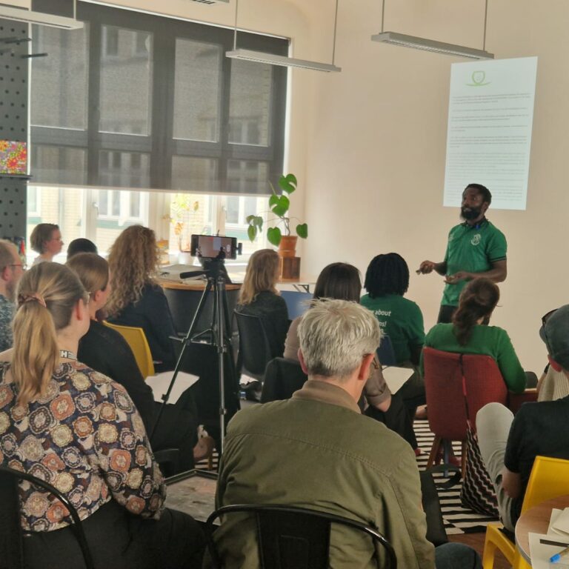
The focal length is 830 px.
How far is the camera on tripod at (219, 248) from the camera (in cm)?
461.3
